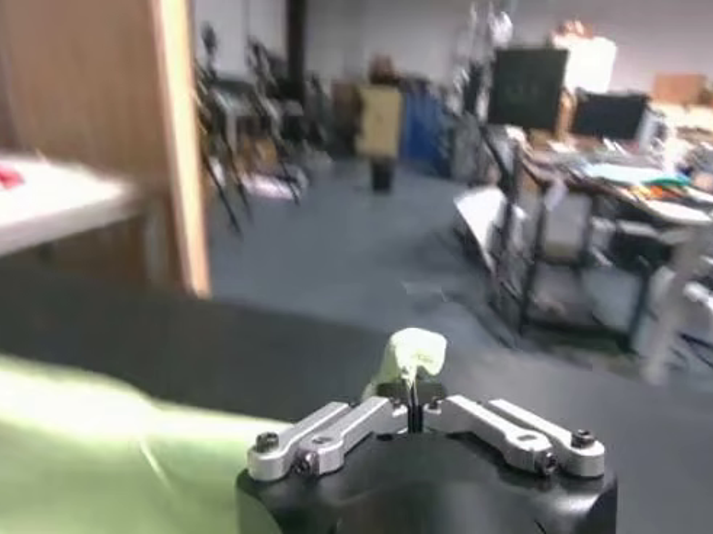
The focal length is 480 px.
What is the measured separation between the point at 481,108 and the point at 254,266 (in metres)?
1.60

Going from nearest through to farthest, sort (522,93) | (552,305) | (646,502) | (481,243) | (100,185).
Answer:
(646,502), (100,185), (522,93), (552,305), (481,243)

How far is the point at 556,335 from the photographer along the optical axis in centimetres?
216.0

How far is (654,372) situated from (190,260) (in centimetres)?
136.4

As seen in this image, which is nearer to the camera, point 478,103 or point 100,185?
point 100,185

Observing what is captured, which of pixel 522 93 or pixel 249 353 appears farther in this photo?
pixel 522 93

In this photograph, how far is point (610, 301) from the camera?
8.644 ft

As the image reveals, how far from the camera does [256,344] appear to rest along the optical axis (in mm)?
442

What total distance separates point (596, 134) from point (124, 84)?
314.4 cm

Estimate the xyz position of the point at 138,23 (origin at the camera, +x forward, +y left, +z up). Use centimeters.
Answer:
(129.4, 57.0, 63.7)

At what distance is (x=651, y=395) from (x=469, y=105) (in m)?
2.63

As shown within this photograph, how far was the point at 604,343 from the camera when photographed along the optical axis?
211.9 cm

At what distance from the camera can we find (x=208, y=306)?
1.671ft

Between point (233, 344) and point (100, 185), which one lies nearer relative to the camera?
point (233, 344)

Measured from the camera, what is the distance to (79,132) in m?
1.41

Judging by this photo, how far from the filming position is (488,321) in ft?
7.56

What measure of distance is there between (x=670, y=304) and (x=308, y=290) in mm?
1707

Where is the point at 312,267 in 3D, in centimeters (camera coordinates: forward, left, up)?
(291.0, 25.8, -0.5)

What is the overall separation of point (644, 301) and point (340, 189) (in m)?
3.51

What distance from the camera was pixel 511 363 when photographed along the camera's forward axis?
0.43 m

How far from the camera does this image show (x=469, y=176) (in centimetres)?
595.5

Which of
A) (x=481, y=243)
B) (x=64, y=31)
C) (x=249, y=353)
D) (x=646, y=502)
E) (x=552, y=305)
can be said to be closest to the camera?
(x=646, y=502)

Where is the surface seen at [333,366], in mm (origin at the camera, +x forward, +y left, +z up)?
(417, 20, -86)
